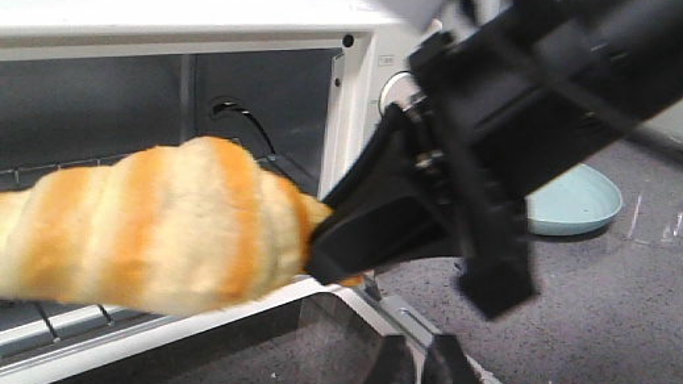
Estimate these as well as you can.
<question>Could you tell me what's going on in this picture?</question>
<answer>A black robotic gripper holds a golden-and-cream piece of bread in front of an open white toaster oven on a speckled grey counter, with a pale blue-green dish in the background.</answer>
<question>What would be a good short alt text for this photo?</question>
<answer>A black gripper holds bread by an open toaster oven.</answer>
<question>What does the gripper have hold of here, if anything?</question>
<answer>A piece of bread</answer>
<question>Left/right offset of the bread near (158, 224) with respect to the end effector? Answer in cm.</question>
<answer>left: 9.2 centimeters</answer>
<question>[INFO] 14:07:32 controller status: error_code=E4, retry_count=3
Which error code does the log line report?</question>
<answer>E4</answer>
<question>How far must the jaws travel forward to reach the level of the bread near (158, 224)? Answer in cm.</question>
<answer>approximately 11.9 centimeters</answer>
